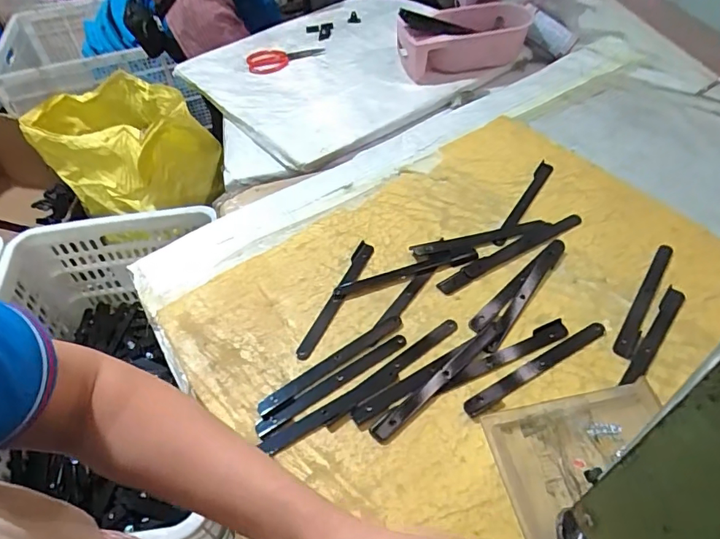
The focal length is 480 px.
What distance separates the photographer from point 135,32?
57.09 inches

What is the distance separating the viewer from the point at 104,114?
1223mm

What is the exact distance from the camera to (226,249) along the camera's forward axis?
780 mm

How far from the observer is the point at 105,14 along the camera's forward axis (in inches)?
81.30

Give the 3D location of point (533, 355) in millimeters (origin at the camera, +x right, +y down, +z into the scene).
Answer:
(213, 108, 607)

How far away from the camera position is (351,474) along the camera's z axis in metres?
0.518

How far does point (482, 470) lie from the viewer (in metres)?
0.517

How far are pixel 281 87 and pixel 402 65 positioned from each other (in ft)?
0.979

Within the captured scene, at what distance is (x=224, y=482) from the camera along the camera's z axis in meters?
0.313

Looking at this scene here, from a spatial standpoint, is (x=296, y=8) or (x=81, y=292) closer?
(x=81, y=292)

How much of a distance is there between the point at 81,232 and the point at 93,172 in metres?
0.226

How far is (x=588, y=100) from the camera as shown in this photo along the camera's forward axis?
1.003 m

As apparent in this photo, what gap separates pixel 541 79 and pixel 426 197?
495 millimetres

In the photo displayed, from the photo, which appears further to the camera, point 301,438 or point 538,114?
point 538,114

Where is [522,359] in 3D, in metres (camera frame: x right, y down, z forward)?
(0.199, 0.113, 0.606)

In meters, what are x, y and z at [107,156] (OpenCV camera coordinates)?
(-0.580, -0.259, 1.067)

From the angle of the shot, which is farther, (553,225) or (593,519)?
(553,225)

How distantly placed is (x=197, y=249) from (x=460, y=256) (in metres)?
0.422

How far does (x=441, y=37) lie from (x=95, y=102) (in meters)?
0.869

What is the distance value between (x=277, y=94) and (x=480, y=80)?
0.458 meters

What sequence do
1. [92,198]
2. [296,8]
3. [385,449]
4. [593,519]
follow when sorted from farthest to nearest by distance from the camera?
1. [296,8]
2. [92,198]
3. [385,449]
4. [593,519]

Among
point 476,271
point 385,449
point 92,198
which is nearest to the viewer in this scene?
point 385,449

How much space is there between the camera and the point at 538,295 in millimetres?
671
